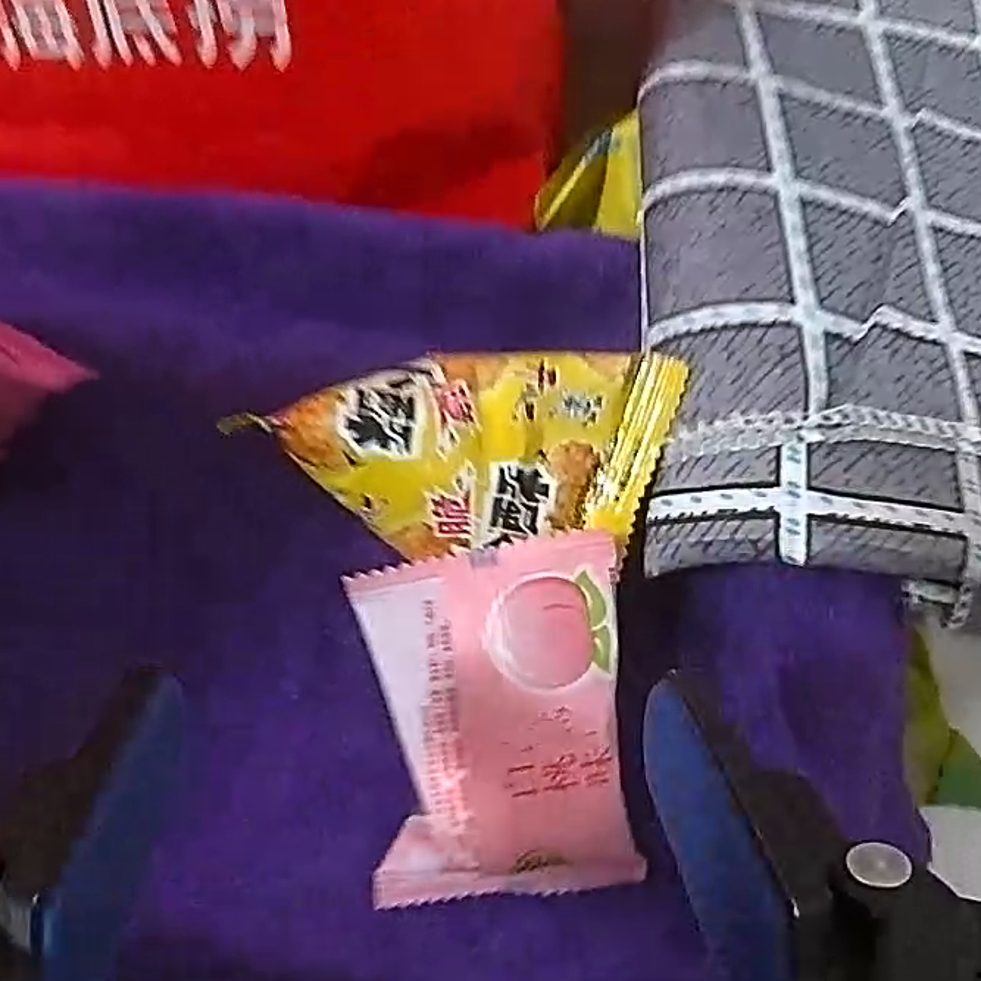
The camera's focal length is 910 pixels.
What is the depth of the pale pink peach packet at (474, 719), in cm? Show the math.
Physical size ≈ 4.3 cm
Endpoints: (393, 727), (614, 708)
Size in the image = √((614 - 393)² + (727 - 708)²) = 222 px
Distance from the camera = focal length · physical size / size in the image = 910 · 4.3 / 222 = 17.6 cm
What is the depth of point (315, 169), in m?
0.244
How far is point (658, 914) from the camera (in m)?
0.162
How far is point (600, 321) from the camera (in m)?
0.229
